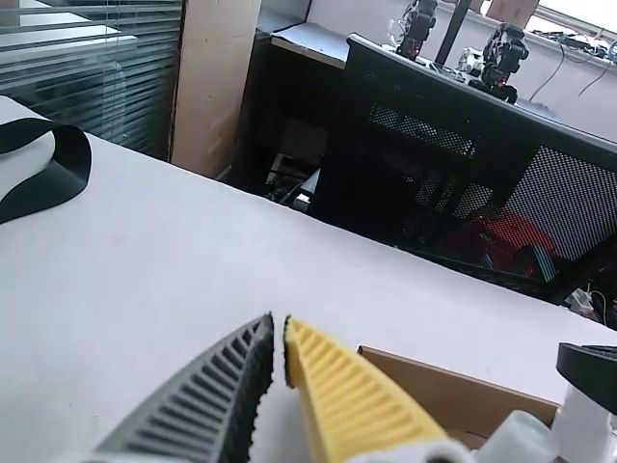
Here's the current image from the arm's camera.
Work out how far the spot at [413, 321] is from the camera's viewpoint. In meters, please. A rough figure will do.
0.46 m
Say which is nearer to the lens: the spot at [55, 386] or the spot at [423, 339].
The spot at [55, 386]
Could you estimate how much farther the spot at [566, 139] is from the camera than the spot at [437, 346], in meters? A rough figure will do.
0.23 m
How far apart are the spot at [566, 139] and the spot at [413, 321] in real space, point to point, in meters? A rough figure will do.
0.43 m
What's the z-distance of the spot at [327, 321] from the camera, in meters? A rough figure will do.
0.42 m
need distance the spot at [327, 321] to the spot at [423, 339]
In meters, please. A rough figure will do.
0.11 m
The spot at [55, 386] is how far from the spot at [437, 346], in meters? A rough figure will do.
0.34 m
